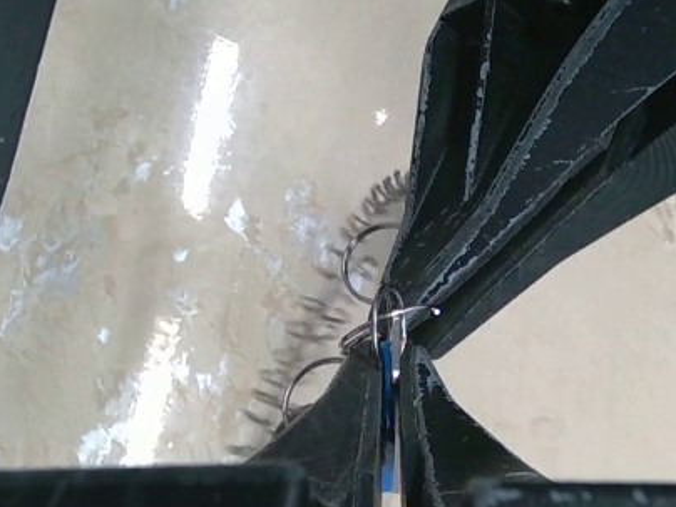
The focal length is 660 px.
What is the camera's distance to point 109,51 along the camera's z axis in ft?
1.483

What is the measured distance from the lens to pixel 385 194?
52.6 centimetres

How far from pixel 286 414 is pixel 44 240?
0.192 meters

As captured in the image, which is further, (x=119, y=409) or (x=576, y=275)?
(x=576, y=275)

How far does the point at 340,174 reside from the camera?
512 mm

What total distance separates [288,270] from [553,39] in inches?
14.02

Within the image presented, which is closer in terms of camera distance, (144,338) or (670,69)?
(670,69)

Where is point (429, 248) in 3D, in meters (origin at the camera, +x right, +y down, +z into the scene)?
(0.020, -0.001, 0.146)

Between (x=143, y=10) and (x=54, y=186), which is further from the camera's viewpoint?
(x=143, y=10)

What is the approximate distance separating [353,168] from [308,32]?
109mm

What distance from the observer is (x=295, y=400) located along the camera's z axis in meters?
0.471

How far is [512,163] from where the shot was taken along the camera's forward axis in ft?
0.411

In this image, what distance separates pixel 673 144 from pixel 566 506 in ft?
0.351

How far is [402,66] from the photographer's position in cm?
55.1

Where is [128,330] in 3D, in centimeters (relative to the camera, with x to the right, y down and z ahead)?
(-13.3, 5.0, 43.1)

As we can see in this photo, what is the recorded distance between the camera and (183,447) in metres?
0.434

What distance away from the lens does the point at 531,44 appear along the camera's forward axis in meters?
0.146

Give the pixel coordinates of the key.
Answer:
[385, 385]
